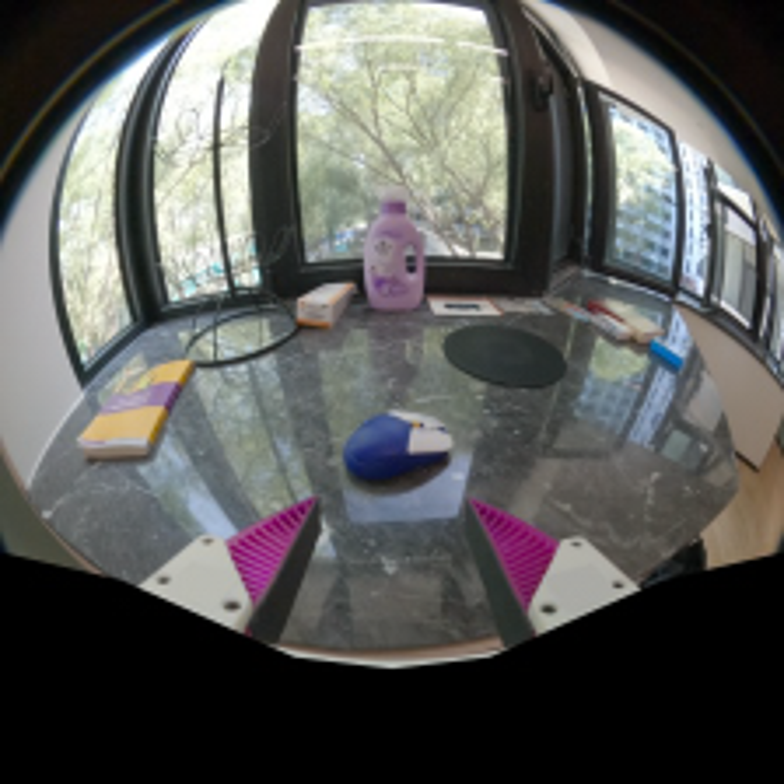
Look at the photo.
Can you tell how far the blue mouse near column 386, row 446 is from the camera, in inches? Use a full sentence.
Looking through the camera, the blue mouse near column 386, row 446 is about 10.8 in away.
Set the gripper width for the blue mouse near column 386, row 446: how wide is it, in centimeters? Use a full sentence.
The width across the blue mouse near column 386, row 446 works out to 5.3 cm.
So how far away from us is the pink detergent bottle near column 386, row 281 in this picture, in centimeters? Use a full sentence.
Measured from the camera, the pink detergent bottle near column 386, row 281 is 61.1 cm away.
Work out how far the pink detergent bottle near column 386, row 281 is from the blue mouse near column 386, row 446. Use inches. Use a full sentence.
Taking depth into account, the pink detergent bottle near column 386, row 281 and the blue mouse near column 386, row 446 are 17.2 in apart.
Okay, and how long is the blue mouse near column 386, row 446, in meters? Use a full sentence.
At full length, the blue mouse near column 386, row 446 measures close to 0.107 m.
